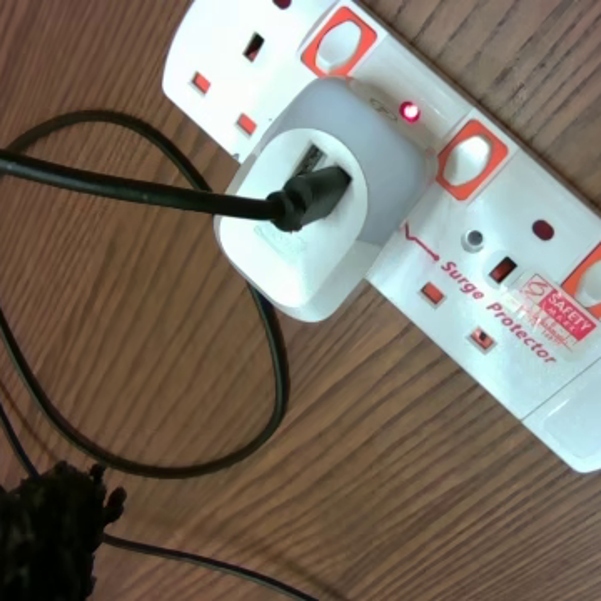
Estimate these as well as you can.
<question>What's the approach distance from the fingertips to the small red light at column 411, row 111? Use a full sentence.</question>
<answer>The approach depth from the fingertips to the small red light at column 411, row 111 is about 102 mm.</answer>
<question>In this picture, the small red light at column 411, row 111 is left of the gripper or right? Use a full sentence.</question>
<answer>To grasp the small red light at column 411, row 111, the jaws have to slide right.</answer>
